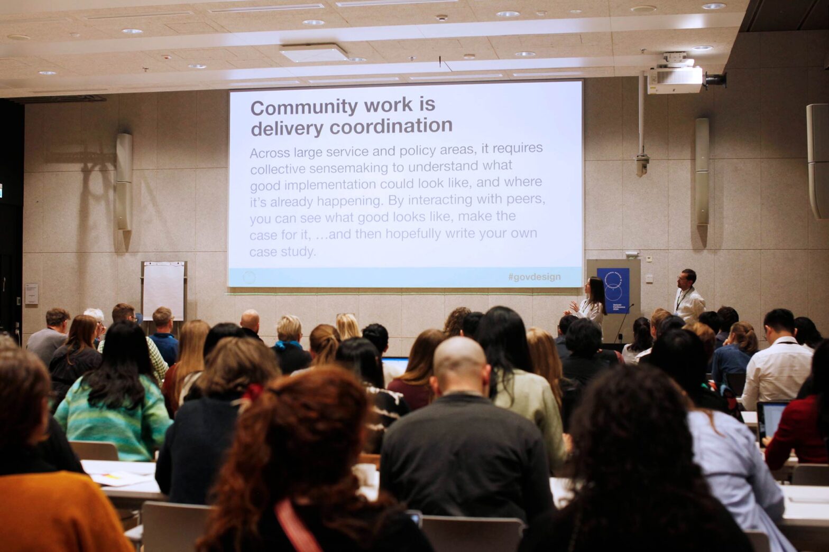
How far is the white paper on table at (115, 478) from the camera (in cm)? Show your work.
Endpoints: (94, 481), (147, 477)
Actual size ~ 22.0 cm
Apparent size = sqrt((147 - 94)**2 + (481 - 477)**2) = 53 px
Focal length ~ 790 px
Distance = focal length * actual size / apparent size = 790 * 22.0 / 53 = 327.9 cm
